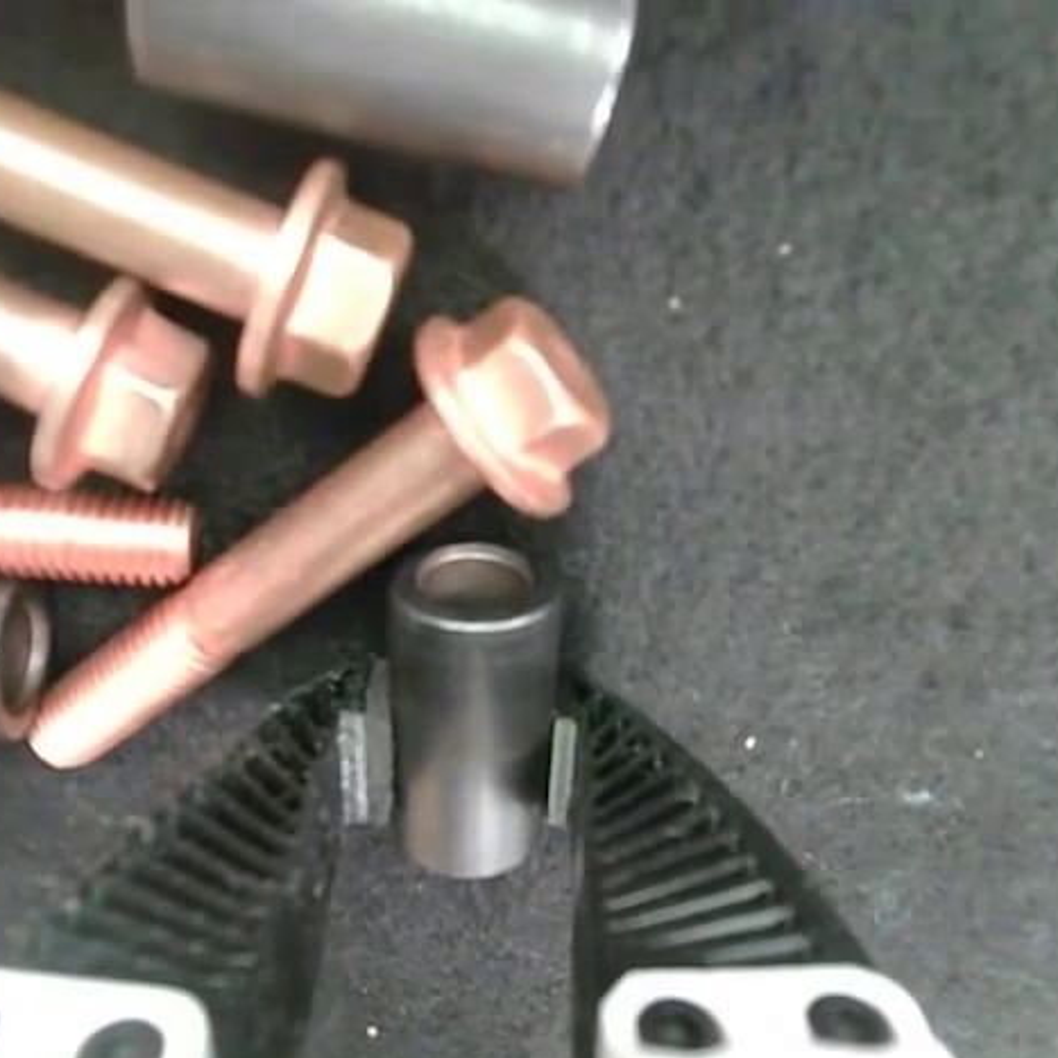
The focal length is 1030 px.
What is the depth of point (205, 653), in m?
0.118
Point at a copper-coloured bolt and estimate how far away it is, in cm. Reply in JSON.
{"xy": [517, 413], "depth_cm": 9.6}
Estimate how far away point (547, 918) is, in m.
0.147
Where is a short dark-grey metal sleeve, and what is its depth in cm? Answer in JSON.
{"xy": [472, 610], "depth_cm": 10.6}
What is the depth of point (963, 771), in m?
0.128
